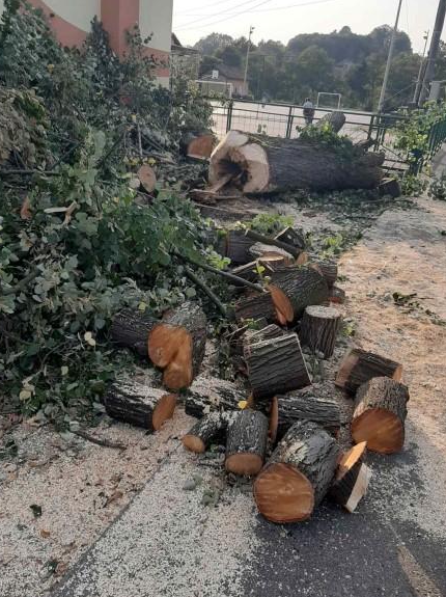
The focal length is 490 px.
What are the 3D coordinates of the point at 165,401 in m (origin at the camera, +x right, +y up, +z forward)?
(-0.35, -0.63, 3.02)

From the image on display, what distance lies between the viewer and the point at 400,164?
40.2 ft

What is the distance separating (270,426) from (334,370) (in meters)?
1.04

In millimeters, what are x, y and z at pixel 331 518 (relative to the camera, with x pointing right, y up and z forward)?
(550, -1117, 2517)

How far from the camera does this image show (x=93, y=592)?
2033 millimetres

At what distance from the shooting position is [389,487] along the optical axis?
2742mm

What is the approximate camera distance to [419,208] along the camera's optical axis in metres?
9.48

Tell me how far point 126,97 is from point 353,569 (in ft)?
31.6

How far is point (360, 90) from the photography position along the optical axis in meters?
60.0

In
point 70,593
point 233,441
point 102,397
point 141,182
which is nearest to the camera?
point 70,593

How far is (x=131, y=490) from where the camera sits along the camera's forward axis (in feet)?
8.38

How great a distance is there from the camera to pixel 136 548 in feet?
7.34

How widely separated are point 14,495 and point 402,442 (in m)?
2.20

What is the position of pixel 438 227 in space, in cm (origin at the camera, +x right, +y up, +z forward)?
(360, 118, 825)

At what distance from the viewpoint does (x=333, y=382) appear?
366 cm

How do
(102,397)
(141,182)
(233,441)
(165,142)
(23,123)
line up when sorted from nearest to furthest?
(233,441)
(102,397)
(23,123)
(141,182)
(165,142)

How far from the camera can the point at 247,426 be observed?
274 centimetres

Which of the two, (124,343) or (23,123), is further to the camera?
(23,123)

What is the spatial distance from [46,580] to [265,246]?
366 cm

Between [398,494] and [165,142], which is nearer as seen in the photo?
[398,494]

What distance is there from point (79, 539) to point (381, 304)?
3823 millimetres

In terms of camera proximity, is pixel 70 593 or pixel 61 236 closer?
pixel 70 593

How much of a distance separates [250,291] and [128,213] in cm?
128
